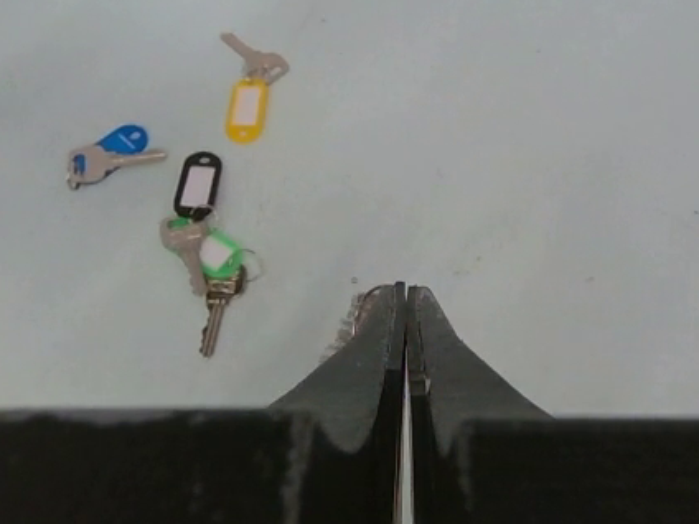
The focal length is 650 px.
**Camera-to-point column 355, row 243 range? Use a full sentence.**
The z-distance from the camera to point column 355, row 243 is 36.4 cm.

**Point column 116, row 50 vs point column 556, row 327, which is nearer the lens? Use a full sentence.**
For point column 116, row 50 versus point column 556, row 327, closer to the camera is point column 556, row 327.

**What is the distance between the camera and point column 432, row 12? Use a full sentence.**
The distance from the camera to point column 432, row 12 is 44.5 cm.

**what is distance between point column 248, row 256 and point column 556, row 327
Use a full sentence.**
The distance separating point column 248, row 256 and point column 556, row 327 is roughly 17.2 cm.

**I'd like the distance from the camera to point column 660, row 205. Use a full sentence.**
Looking through the camera, point column 660, row 205 is about 38.0 cm away.

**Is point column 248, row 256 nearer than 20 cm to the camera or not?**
No.

